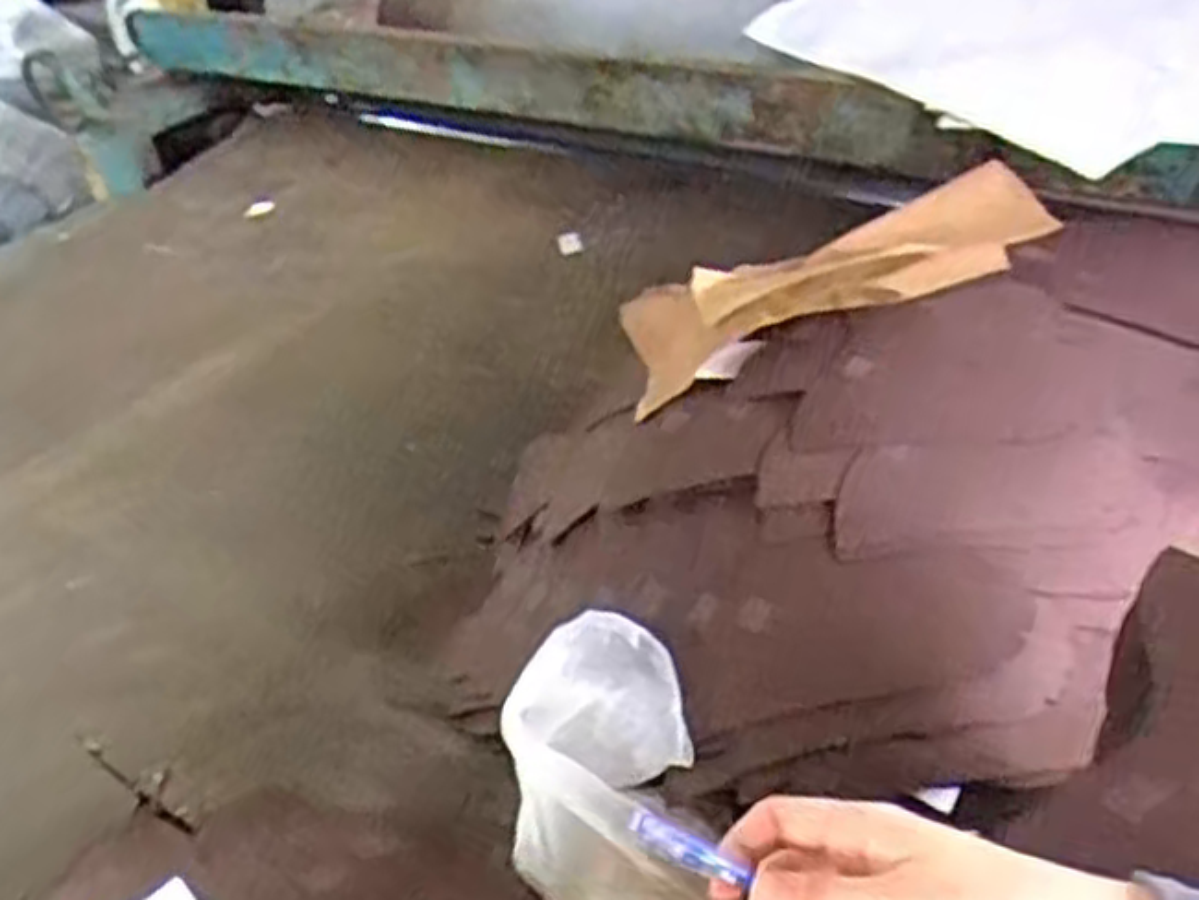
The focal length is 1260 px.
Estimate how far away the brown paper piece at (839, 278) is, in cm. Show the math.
Endpoints: (637, 355), (1032, 191)
Real size ≈ 35.4 cm
Apparent size = √((1032 - 637)² + (355 - 191)²) = 428 px
Depth = focal length · real size / apparent size = 1260 · 35.4 / 428 = 104.2 cm
